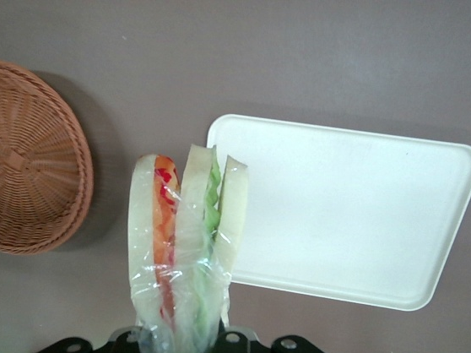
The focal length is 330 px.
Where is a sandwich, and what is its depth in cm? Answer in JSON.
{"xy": [186, 245], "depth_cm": 12.9}
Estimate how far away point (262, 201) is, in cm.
50.4
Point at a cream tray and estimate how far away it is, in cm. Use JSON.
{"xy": [345, 212], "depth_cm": 49.3}
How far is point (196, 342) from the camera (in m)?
0.114
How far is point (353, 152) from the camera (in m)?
0.466
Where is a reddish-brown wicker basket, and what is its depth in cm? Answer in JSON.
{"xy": [12, 155], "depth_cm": 52.1}
